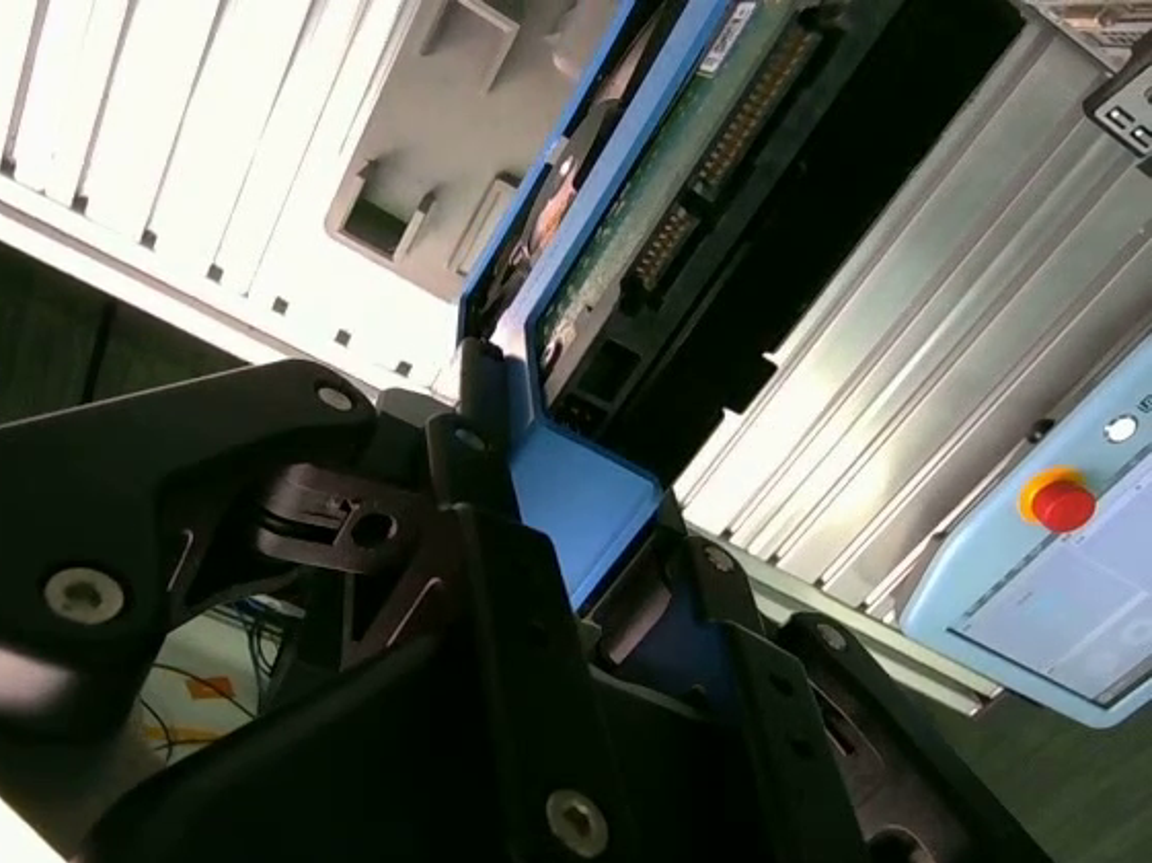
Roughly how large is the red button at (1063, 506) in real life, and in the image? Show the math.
True size ≈ 2.9 cm
Opposite edges: (1045, 487), (1082, 525)
Apparent size = √((1082 - 1045)² + (525 - 487)²) = 53 px
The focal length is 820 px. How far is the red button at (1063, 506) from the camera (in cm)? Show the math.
Depth = focal length × true size / apparent size = 820 × 2.9 / 53 = 44.9 cm
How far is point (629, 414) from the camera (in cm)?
13.7
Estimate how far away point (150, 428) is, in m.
0.090
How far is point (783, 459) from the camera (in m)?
0.510
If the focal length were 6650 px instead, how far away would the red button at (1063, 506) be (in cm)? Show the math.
Depth = focal length × true size / apparent size = 6650 × 2.9 / 53 = 363.9 cm
